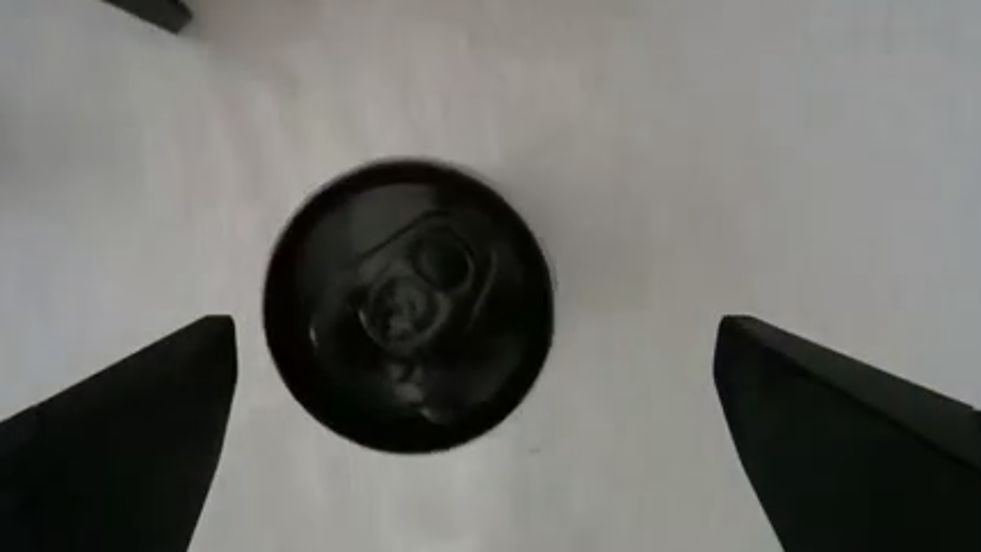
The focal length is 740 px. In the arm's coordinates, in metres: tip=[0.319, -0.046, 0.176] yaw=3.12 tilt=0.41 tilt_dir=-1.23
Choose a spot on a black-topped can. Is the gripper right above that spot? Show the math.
Black-topped can: pixel (407, 304)
Where the gripper would land: (476, 329)
Offset right in the image ~ -0.012 m
Offset up in the image ~ 0.005 m
Image right, in the arm's axes = (cos(yaw), sin(yaw)) = (cos(3.12), sin(3.12)) = (-1.000, 0.022)
Image up, in the arm's axes = (-sin(yaw), cos(yaw)) = (-0.022, -1.000)
Move = offset right * image right + offset up * image up = -0.012 * (-1.000, 0.022) + 0.005 * (-0.022, -1.000) = (0.012, -0.005) m
Target = tip + move = (0.319, -0.046) + (0.012, -0.005) = (0.331, -0.051) m
Distance to move = sqrt(0.012**2 + (-0.005)**2) = 0.013 m
Lined up (within 0.02 m)? 0.013 < 0.02, so yes
